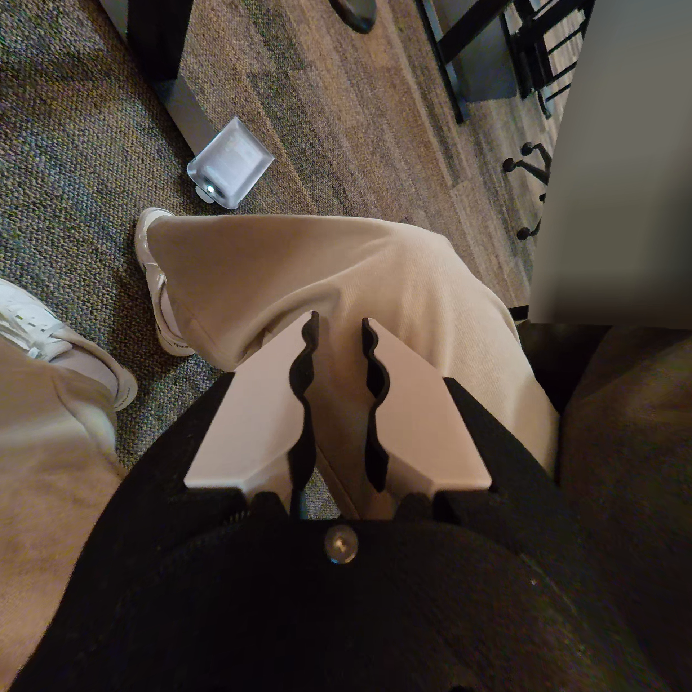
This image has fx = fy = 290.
- Need depth of the point at (285, 136) from the camera.
- ~781 millimetres
- The point at (562, 458) is how far from the camera?
- ~184 millimetres
- In this picture, how far from the camera is the point at (576, 8)?
- ~1607 millimetres
- The point at (323, 460) is how far from the camera?
- ~155 millimetres
- In the actual world, the point at (323, 460) is how far from the point at (79, 142)?
- ~721 millimetres
